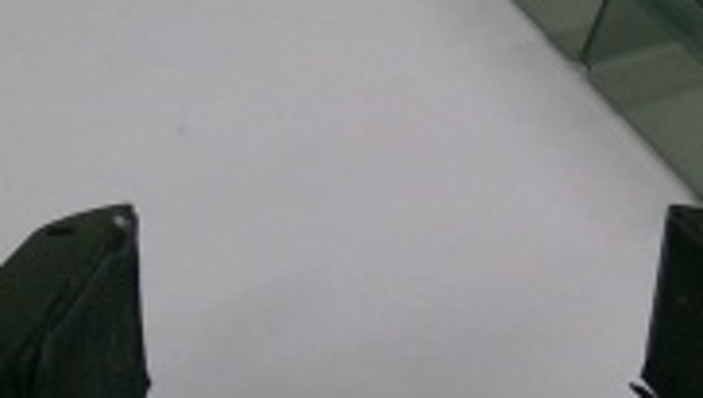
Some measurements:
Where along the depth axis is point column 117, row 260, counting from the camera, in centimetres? 9.3 cm
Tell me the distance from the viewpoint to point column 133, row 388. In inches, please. 3.9 in
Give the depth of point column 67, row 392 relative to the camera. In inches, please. 3.0 in
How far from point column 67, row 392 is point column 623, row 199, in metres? 0.163 m
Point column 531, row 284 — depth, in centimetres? 18.8 cm
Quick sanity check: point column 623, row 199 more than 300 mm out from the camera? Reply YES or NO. NO
